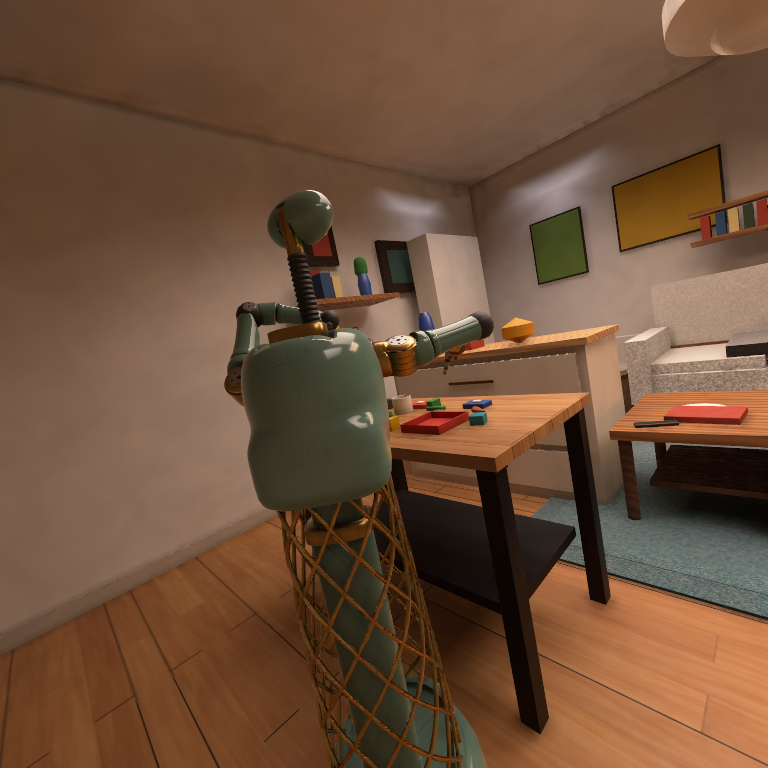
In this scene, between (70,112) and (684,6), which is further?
(70,112)

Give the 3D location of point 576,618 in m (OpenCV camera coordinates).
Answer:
(0.738, 0.899, 1.437)

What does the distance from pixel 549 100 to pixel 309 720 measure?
4.60m

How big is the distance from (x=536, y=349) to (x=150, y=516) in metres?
2.63

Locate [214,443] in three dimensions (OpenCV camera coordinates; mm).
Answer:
(-1225, 430, 2708)

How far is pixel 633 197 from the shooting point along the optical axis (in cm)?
383.9

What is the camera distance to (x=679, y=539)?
172.6cm

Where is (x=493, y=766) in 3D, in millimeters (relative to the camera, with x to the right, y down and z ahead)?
(297, 1038, 1016)

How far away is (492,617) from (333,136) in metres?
3.66

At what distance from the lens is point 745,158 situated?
10.678ft

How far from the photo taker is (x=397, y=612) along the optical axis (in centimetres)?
165.9

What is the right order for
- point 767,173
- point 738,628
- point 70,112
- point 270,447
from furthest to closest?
1. point 767,173
2. point 70,112
3. point 738,628
4. point 270,447

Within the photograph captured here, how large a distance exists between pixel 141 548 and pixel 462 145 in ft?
14.78

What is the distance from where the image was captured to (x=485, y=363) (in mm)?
2457

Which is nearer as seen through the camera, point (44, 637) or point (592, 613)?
point (592, 613)

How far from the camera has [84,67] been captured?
2091 mm

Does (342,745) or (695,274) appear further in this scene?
(695,274)

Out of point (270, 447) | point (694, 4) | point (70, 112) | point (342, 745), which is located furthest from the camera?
point (70, 112)

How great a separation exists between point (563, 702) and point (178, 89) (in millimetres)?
3618

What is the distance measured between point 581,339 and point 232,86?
2705 mm

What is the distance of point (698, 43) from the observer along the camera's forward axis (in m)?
1.89

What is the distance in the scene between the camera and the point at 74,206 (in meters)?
2.24

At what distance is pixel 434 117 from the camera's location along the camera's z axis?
3283 millimetres
